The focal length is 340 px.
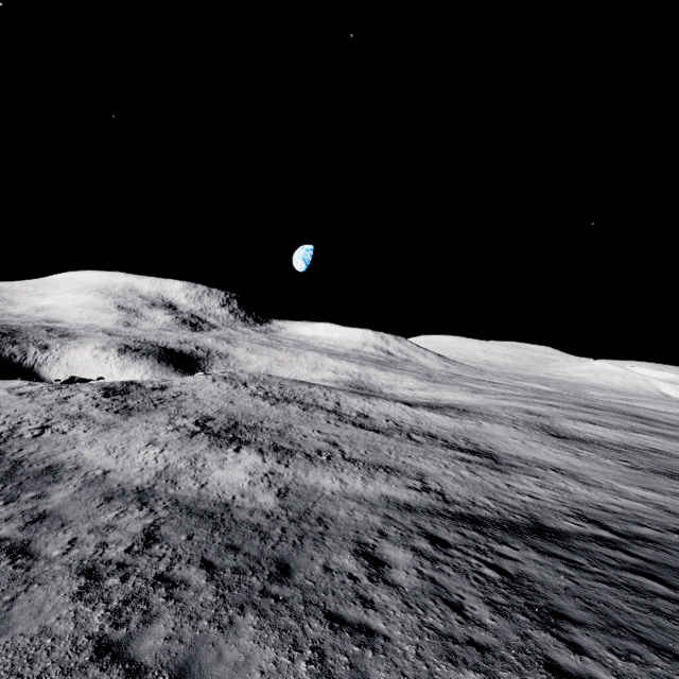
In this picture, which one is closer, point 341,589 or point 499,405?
point 341,589

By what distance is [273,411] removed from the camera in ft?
116

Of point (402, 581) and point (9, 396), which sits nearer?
point (402, 581)

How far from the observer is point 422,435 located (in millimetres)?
33406

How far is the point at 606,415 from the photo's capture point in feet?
251

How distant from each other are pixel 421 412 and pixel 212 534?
40.0 metres

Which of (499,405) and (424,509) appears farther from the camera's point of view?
(499,405)

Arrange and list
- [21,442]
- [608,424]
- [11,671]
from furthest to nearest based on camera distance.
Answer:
[608,424] → [21,442] → [11,671]

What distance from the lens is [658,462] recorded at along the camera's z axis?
35.6 meters

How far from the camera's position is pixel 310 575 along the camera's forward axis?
8.66 meters

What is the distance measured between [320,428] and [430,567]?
2143cm

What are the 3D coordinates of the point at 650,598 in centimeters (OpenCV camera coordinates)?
(825, 687, 899)

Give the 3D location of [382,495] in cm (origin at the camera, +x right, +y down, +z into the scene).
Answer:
(207, 754, 1636)

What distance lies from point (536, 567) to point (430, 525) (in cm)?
377

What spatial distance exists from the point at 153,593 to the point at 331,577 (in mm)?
4089

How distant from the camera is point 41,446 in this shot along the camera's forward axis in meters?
17.7

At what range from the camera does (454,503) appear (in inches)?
639

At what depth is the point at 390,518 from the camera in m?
13.6

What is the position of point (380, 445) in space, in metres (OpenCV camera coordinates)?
(3.24, 8.36, 26.89)

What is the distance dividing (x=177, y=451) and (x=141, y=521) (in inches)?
338

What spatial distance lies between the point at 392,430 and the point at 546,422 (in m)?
34.3

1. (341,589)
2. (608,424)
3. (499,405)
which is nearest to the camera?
(341,589)

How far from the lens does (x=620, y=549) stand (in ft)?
41.2
